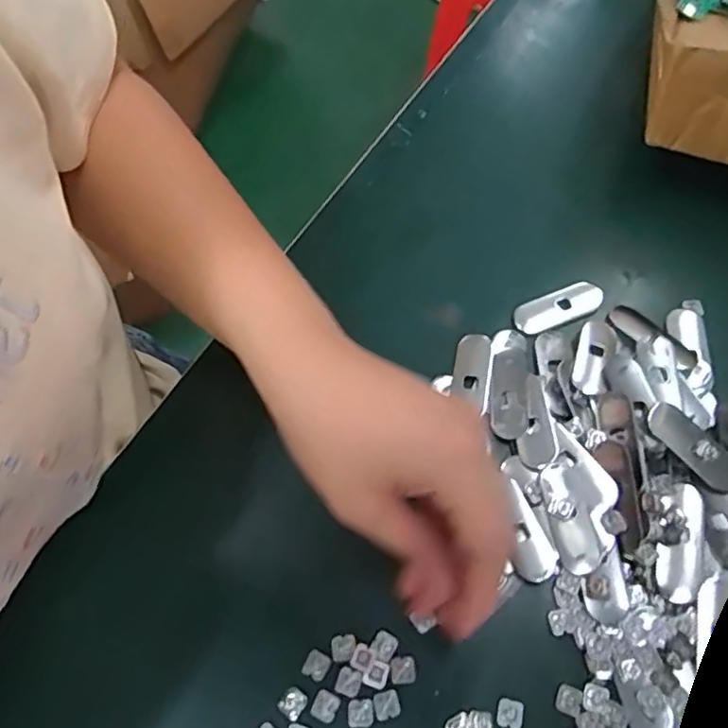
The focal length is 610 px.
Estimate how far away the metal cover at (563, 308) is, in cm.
33.8
